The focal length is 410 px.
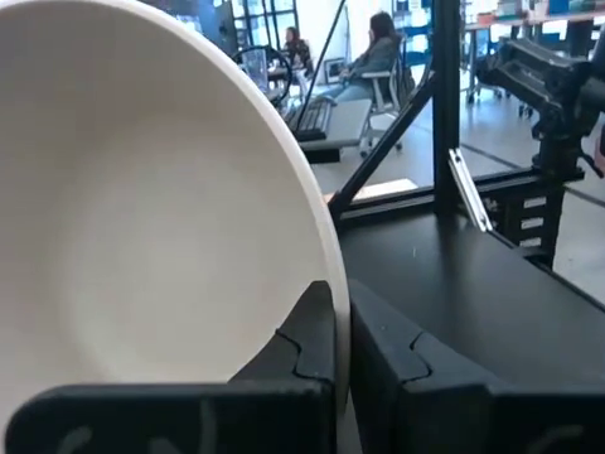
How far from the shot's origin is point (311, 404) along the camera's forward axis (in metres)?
0.04

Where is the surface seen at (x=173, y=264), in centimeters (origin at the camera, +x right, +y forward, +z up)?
(-5.0, 15.6, -1.4)

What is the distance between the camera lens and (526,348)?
1.374 feet

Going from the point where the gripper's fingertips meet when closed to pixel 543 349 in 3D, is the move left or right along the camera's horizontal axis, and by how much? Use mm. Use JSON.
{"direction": "right", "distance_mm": 238}

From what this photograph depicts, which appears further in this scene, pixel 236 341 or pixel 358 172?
pixel 358 172

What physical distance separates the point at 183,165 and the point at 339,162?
3.425 ft

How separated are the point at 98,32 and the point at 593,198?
3.26 m

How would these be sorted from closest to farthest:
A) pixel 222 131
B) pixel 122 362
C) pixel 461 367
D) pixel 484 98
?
pixel 461 367 < pixel 222 131 < pixel 122 362 < pixel 484 98

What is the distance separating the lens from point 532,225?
0.83 metres

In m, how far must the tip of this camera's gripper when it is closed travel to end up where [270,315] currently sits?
0.04

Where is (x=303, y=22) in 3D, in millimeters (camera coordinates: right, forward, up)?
(3, 3818, 1916)

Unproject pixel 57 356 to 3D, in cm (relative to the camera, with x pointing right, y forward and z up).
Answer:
(-9.4, 15.3, -4.9)

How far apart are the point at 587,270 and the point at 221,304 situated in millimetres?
2319

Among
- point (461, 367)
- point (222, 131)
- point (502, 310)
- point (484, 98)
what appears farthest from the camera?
point (484, 98)

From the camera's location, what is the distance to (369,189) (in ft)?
3.13

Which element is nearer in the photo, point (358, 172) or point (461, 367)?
point (461, 367)

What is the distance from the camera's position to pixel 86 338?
159 millimetres

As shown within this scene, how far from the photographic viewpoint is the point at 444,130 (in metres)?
0.72

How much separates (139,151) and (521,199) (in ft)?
2.68

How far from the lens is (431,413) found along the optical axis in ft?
0.16

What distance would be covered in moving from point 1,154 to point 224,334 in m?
0.10

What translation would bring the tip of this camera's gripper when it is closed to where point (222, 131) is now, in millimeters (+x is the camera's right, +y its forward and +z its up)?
(-36, 24, 51)

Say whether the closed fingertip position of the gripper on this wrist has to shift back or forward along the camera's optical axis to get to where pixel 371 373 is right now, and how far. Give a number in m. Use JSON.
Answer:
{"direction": "back", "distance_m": 0.037}

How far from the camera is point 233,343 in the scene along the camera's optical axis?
0.15 metres

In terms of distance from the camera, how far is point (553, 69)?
74.8 centimetres

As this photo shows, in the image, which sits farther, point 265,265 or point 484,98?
point 484,98

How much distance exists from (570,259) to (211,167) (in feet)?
7.90
